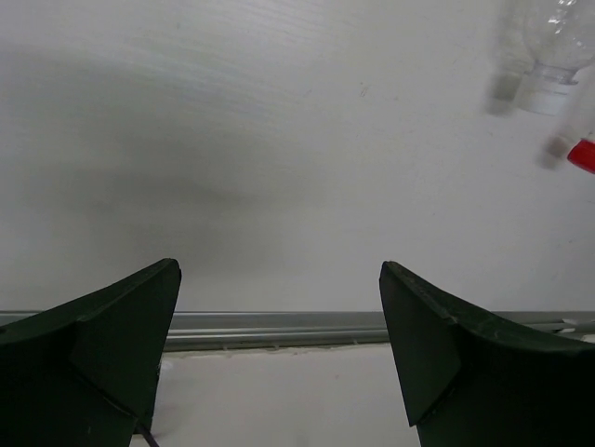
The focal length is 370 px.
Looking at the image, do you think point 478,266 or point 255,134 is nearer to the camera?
point 255,134

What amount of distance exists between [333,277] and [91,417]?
0.846 feet

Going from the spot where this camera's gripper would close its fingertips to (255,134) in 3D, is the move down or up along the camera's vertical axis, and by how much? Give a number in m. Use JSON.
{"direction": "up", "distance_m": 0.077}

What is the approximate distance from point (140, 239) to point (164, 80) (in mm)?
111

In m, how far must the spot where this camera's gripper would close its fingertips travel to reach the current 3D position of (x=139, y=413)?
0.069

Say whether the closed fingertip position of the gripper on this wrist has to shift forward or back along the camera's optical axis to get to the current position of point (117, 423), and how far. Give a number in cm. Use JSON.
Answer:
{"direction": "back", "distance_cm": 4.9}

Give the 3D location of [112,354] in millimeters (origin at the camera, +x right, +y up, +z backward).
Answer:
(-48, -34, -98)

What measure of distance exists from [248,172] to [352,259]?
13.0 centimetres

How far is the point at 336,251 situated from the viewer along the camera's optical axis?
315mm

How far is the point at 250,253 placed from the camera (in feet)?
0.956

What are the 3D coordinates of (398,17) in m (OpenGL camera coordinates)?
(0.067, 0.130, -0.224)

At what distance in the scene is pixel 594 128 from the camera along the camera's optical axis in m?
0.321

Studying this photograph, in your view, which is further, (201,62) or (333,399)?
(333,399)

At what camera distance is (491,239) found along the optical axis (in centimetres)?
36.4

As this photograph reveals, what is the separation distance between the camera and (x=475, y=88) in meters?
0.266

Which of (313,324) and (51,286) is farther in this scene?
(313,324)

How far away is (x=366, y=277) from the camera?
0.343m

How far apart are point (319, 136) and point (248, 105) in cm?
5.4

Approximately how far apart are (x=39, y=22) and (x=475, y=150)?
11.90 inches

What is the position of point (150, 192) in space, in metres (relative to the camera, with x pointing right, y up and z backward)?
(-0.093, 0.023, -0.241)

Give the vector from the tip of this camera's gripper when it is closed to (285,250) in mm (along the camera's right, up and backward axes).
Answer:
(2, -2, -149)

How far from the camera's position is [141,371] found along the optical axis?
0.379 feet

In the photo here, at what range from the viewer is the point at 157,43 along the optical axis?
0.643 ft

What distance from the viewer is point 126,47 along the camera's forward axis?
0.193 m

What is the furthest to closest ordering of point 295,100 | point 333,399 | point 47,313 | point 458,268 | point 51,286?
point 333,399 → point 458,268 → point 51,286 → point 295,100 → point 47,313

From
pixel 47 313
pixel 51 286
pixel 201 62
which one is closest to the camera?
pixel 47 313

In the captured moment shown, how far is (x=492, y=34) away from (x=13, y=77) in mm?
293
